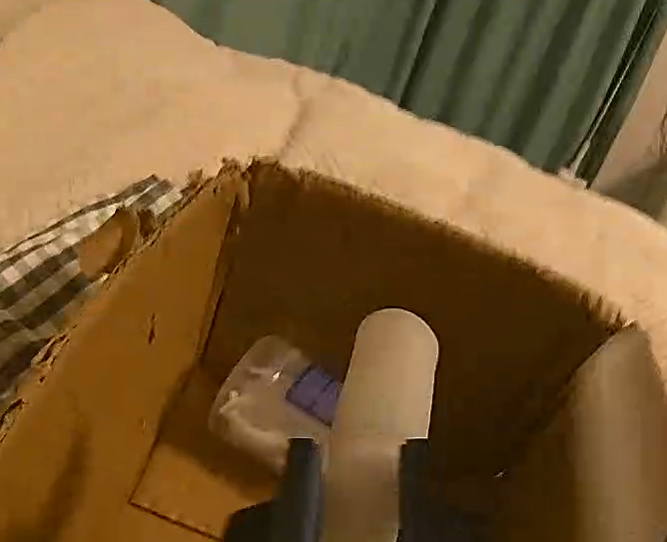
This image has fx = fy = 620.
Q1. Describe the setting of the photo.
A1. It is an indoor scene with a soft, beige padded surface and a green curtain behind it.

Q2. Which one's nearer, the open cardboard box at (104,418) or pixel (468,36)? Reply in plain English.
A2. It looks like the open cardboard box at (104,418) is nearer.

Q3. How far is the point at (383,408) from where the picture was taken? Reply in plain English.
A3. It's about 12.9 centimeters away.

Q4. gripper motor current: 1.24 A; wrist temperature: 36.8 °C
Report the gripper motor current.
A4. The gripper motor current is 1.24 A.

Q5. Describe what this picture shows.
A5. A gripper with dark jaws holds a pale, round-ended cylindrical object over a worn cardboard box that has a clear container with a purple label inside it.

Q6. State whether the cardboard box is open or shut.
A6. Open at the top

